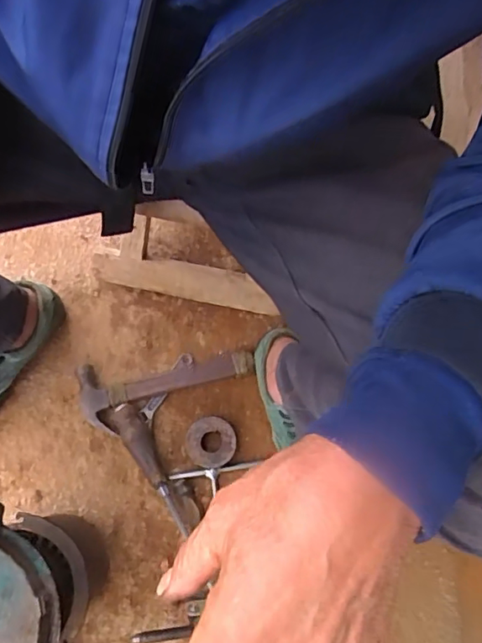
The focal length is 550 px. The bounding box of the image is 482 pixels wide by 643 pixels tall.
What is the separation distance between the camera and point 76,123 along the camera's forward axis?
0.288 m

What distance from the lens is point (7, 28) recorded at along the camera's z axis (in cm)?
26.6

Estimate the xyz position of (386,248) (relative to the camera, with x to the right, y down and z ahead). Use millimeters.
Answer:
(101, -51, 380)

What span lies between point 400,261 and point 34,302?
49.5 centimetres

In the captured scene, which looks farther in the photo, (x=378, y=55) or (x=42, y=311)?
(x=42, y=311)

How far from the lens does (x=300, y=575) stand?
0.214 m

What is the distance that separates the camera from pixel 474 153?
1.078 feet

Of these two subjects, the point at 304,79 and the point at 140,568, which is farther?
the point at 140,568

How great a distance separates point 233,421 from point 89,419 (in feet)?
0.646

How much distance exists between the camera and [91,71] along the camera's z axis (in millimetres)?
265

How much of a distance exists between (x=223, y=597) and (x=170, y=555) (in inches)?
21.14

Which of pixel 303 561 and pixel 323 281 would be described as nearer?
pixel 303 561

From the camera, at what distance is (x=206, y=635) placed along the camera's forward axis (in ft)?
0.712

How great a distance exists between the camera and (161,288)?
2.634 feet

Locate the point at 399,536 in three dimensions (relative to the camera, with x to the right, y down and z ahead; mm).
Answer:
(66, 90, 228)

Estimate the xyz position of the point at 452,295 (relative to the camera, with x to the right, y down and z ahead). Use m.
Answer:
(0.101, -0.012, 0.261)

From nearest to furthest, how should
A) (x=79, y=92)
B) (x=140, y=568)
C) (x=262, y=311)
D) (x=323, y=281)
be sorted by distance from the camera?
(x=79, y=92) → (x=323, y=281) → (x=140, y=568) → (x=262, y=311)

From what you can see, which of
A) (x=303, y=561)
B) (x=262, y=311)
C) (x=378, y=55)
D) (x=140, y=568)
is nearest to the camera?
(x=303, y=561)

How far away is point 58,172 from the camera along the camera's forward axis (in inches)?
17.82

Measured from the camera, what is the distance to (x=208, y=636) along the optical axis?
0.216m

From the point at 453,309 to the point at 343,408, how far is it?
7.1 cm

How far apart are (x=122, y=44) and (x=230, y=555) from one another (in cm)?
23.3

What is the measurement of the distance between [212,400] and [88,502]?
8.39 inches
